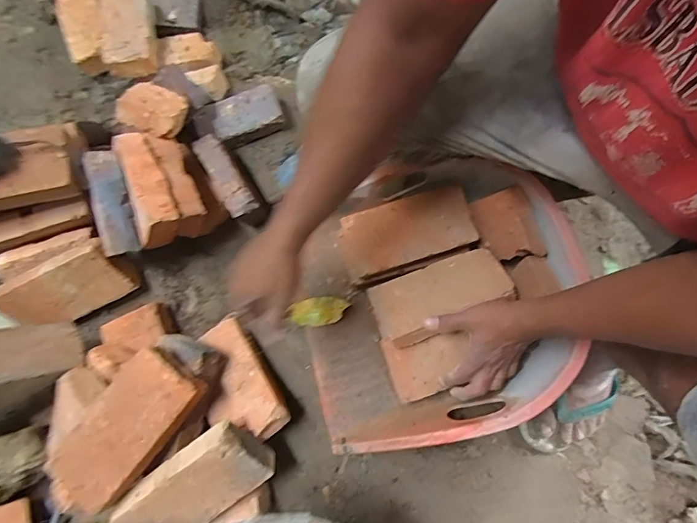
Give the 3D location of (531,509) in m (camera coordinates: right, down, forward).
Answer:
(0.289, 0.390, 0.675)

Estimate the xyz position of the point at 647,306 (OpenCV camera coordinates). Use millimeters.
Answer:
(277, 41, 390)

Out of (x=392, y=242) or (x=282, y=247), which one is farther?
(x=392, y=242)

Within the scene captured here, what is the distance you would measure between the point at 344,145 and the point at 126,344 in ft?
1.77

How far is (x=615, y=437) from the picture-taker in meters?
0.71

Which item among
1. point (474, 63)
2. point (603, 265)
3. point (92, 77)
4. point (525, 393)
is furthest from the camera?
point (92, 77)

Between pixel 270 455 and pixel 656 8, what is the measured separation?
0.62 metres

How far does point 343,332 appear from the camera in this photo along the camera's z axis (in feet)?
2.37

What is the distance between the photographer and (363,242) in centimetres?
67.0

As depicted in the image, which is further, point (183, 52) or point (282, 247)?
point (183, 52)

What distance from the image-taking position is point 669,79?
25.3 cm

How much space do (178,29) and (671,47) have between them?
0.89 meters

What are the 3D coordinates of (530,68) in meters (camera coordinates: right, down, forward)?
(0.193, -0.204, 0.453)

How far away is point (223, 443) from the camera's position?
22.23 inches

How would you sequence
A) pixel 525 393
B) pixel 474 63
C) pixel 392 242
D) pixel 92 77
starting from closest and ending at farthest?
pixel 474 63, pixel 525 393, pixel 392 242, pixel 92 77

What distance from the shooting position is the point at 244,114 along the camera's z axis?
2.572ft

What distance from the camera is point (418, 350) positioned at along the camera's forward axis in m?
0.65

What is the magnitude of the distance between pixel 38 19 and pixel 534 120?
1057 millimetres

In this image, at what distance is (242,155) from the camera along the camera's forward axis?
814 mm

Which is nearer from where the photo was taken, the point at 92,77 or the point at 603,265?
the point at 603,265

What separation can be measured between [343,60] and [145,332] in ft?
1.83

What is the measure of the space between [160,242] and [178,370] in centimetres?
19.8

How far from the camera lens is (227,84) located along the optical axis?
2.698ft
